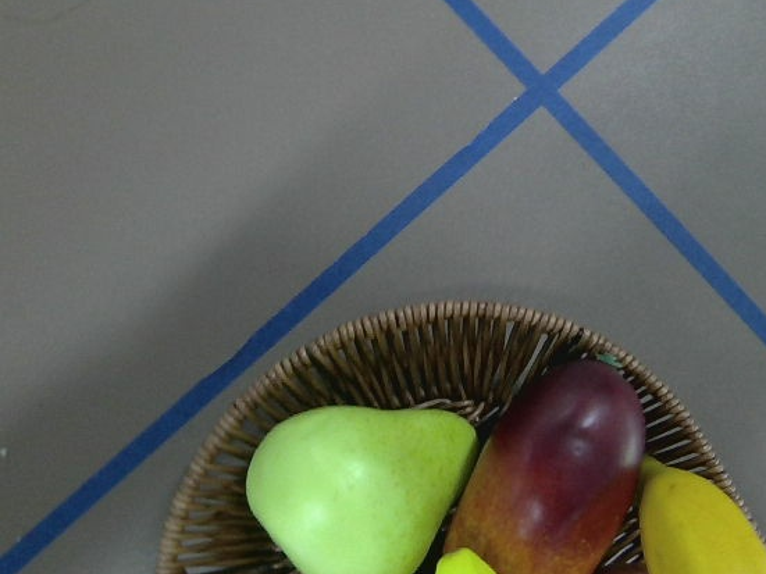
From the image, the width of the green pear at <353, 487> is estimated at seven centimetres.
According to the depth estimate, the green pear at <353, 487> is twenty-two centimetres from the camera.
